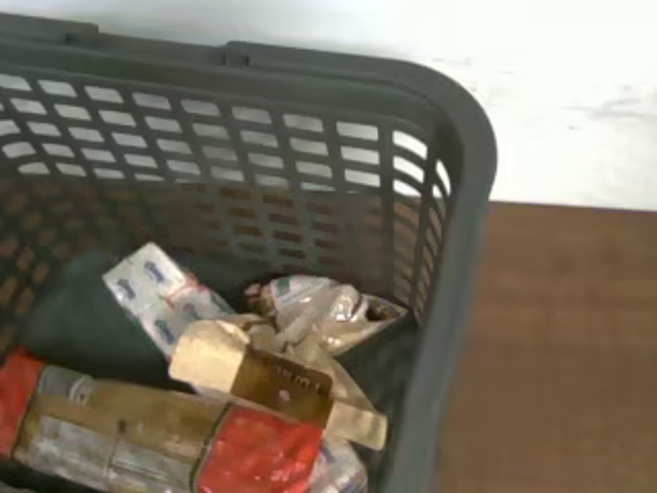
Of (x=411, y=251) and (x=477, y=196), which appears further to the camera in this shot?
(x=411, y=251)

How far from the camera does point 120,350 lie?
597 millimetres

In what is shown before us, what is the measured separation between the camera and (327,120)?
1.413 ft

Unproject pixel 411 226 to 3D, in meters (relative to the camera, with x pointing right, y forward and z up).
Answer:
(0.062, 0.487, 0.014)

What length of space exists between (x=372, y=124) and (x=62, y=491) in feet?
1.205

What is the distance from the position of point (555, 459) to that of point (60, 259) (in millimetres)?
482

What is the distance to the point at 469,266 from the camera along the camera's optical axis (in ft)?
1.076

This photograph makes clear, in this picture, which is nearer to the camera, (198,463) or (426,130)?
(426,130)

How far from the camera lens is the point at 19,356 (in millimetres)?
588

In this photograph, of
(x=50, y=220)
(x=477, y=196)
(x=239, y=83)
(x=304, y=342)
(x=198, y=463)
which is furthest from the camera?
(x=50, y=220)

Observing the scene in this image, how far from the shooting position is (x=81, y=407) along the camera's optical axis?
0.527m

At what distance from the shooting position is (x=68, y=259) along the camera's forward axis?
651mm

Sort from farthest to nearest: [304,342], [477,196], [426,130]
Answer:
[304,342] > [426,130] > [477,196]

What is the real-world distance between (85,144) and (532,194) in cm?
40.8

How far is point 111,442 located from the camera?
0.499 m

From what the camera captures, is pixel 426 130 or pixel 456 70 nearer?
pixel 426 130

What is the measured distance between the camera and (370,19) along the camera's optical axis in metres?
0.509

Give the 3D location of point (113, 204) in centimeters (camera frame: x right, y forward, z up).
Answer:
(-18.4, 59.9, 3.6)

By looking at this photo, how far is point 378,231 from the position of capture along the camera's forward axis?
51.2 centimetres

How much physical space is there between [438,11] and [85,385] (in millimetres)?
394

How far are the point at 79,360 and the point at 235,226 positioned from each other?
0.603ft

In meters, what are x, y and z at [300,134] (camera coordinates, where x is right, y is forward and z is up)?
(-0.017, 0.451, 0.074)

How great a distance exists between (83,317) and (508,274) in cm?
39.6
